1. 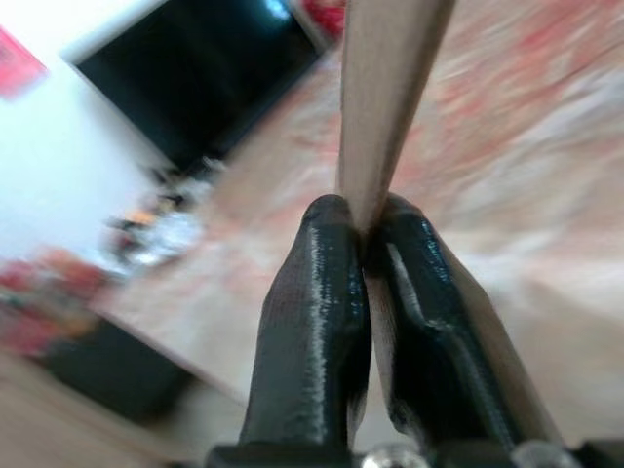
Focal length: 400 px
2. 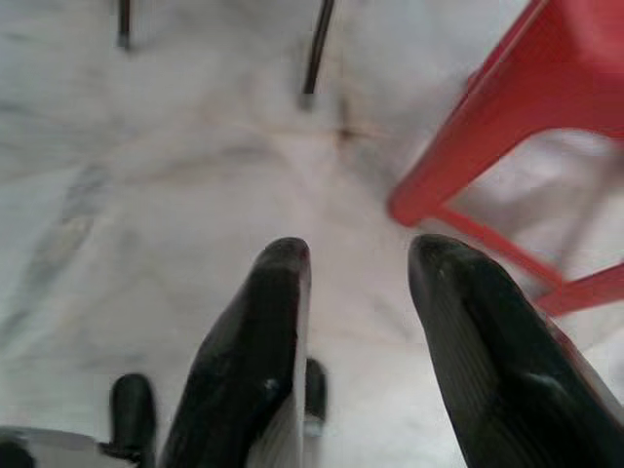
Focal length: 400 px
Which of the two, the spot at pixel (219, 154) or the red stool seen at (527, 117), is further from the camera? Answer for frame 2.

The spot at pixel (219, 154).

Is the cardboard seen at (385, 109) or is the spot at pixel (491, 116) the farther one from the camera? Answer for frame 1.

The spot at pixel (491, 116).

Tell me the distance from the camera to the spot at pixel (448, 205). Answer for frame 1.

About 228 mm.

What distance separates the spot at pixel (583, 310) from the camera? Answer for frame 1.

About 130 mm.

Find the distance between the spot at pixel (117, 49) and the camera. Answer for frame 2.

About 844 mm.

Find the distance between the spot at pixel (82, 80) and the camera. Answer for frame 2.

About 836 mm.

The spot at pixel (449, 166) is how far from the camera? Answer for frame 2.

About 471 mm.

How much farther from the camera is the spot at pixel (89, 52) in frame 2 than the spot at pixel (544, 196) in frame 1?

665 mm.

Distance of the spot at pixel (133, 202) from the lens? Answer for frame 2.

About 775 mm.

